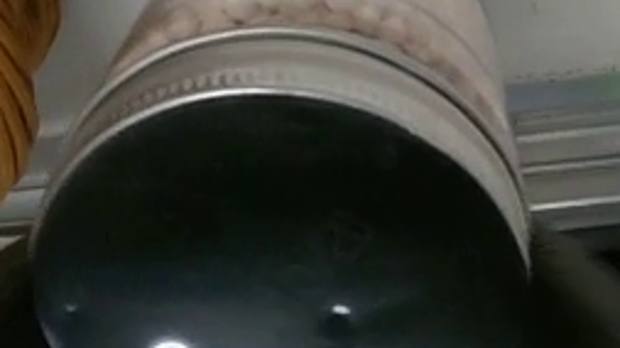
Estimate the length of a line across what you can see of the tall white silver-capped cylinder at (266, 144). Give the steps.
True size ≈ 5.2 cm
Edges: (54, 182), (503, 103)
Apparent size = √((503 − 54)² + (182 − 103)²) = 456 px
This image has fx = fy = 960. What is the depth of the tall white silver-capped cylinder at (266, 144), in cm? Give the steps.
Depth = focal length × true size / apparent size = 960 × 5.2 / 456 = 10.9 cm
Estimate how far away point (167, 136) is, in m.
0.097
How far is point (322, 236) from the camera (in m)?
0.101
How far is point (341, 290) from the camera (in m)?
0.103
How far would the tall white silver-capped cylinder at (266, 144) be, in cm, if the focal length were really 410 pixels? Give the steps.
Depth = focal length × true size / apparent size = 410 × 5.2 / 456 = 4.7 cm
